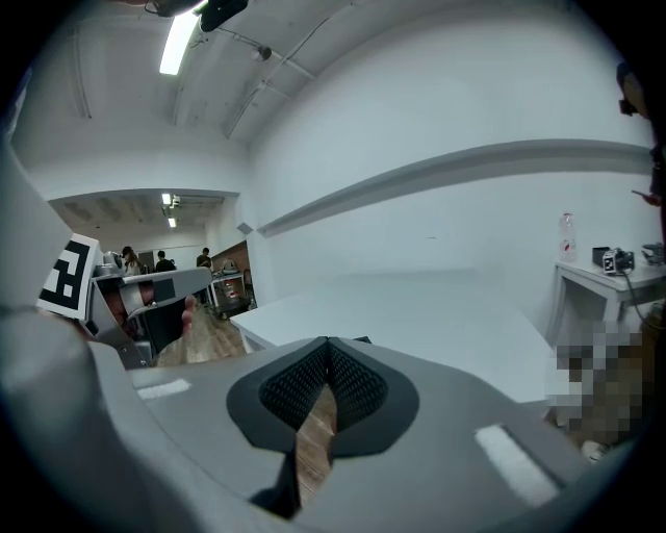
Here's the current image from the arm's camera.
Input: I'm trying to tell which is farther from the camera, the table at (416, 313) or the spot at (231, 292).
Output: spot at (231, 292)
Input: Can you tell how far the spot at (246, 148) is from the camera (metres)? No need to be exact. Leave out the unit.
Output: 2.04
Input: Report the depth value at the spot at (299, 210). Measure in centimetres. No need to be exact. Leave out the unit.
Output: 157
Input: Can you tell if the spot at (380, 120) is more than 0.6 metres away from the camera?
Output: yep
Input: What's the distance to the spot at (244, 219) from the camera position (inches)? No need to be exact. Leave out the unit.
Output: 82
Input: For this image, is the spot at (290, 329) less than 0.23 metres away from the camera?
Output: nope
